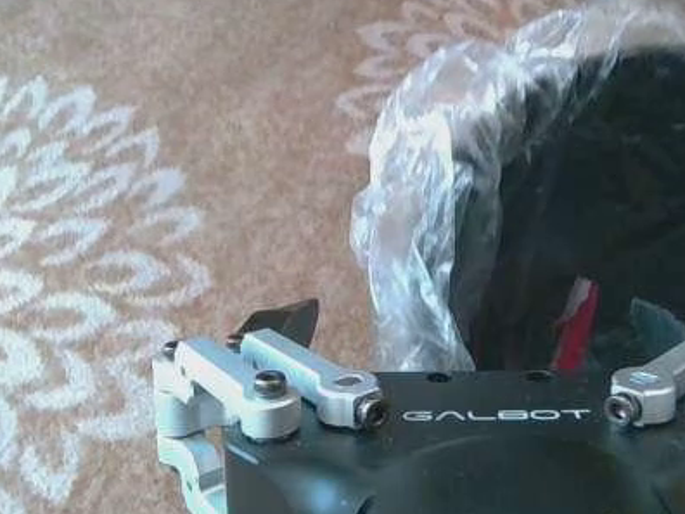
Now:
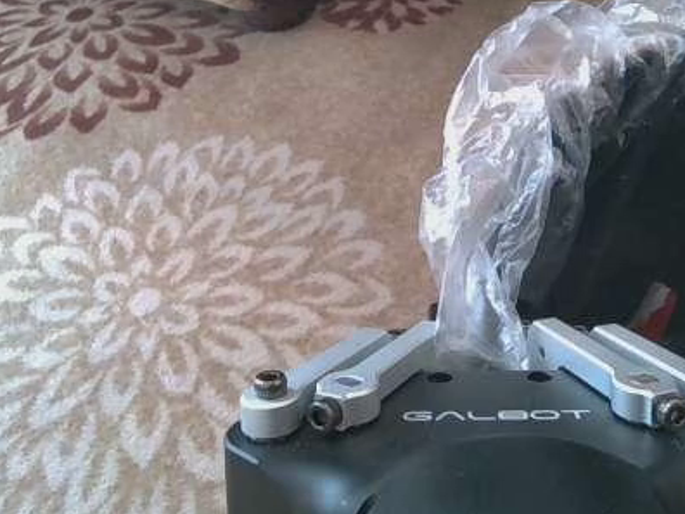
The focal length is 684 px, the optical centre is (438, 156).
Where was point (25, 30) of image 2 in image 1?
out of view
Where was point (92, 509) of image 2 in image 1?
out of view
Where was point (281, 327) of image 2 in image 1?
[62, 327]
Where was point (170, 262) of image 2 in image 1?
out of view
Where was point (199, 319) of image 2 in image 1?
out of view
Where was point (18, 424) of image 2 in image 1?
out of view
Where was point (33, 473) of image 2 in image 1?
out of view
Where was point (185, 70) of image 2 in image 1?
out of view
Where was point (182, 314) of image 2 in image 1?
out of view
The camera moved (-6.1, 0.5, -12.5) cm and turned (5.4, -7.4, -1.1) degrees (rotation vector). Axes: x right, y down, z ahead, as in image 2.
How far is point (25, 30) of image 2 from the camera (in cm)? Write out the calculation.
Same point in image 1: out of view, so can't triangulate
Depth ≈ 98.7 cm
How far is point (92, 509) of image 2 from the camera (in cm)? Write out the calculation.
Same point in image 1: out of view, so can't triangulate
Depth ≈ 50.9 cm
